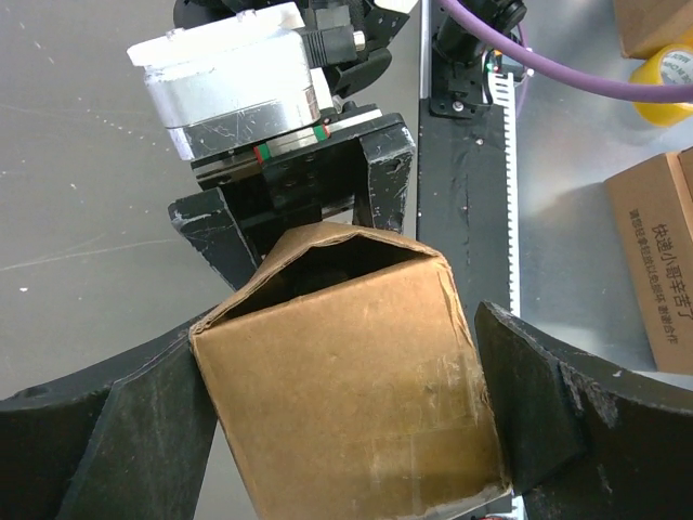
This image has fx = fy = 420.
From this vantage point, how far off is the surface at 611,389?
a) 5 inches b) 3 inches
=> b
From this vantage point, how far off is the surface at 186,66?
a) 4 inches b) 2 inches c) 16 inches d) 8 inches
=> a
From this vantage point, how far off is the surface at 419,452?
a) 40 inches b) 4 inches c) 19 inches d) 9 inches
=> b
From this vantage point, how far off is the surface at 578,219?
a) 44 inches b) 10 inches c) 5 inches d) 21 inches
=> d
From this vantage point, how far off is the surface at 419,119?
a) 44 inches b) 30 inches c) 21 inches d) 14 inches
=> c
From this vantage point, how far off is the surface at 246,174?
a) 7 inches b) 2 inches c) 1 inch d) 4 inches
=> a
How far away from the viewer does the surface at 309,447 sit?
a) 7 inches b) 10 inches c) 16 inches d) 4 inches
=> d
